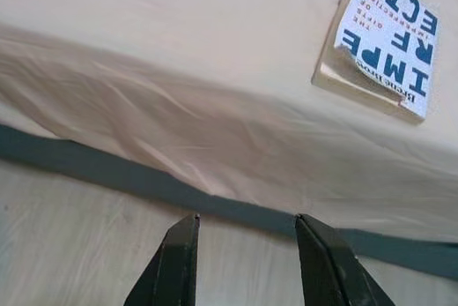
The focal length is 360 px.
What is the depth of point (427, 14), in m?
0.516
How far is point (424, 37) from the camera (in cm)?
49.3
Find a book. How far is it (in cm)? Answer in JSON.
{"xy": [384, 41], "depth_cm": 46.4}
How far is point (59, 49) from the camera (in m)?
0.463
